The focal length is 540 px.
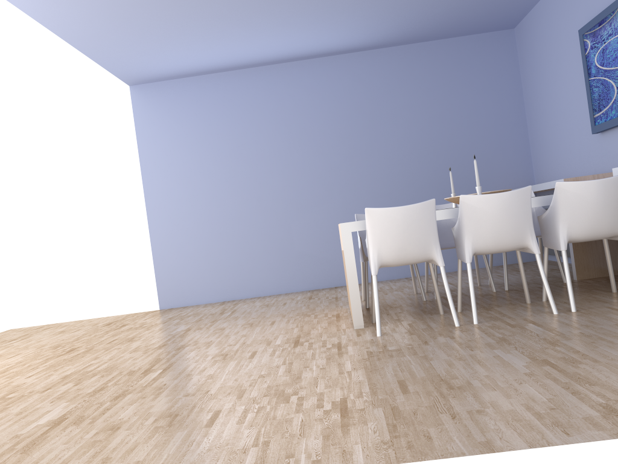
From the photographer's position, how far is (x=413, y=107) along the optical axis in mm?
6252

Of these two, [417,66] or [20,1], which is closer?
[20,1]

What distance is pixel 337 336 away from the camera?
11.3 ft

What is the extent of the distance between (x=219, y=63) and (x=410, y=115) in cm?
227

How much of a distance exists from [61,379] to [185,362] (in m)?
0.77

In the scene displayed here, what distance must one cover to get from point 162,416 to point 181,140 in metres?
4.60

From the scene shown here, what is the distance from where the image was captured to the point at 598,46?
170 inches

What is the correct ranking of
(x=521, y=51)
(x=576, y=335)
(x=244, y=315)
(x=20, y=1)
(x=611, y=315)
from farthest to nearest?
(x=521, y=51), (x=244, y=315), (x=20, y=1), (x=611, y=315), (x=576, y=335)

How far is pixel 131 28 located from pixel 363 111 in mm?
2704

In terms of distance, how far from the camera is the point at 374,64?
6.27 m

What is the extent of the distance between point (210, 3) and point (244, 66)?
1.74 meters

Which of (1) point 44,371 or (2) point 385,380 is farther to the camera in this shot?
(1) point 44,371

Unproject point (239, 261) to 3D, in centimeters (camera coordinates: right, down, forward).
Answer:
(-83, 35, 635)

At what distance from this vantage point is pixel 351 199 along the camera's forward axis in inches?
248

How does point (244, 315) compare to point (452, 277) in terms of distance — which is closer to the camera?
point (244, 315)

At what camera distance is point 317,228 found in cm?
631

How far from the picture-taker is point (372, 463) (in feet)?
5.13

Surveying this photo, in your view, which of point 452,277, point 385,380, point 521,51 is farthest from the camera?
point 521,51

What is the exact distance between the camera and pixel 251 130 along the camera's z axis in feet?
20.8

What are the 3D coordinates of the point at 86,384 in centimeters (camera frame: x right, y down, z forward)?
(-127, 87, 305)

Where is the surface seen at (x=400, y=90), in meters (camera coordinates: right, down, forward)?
(1.07, -1.65, 6.26)

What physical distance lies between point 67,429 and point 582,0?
4.99 meters

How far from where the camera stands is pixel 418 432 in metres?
1.74
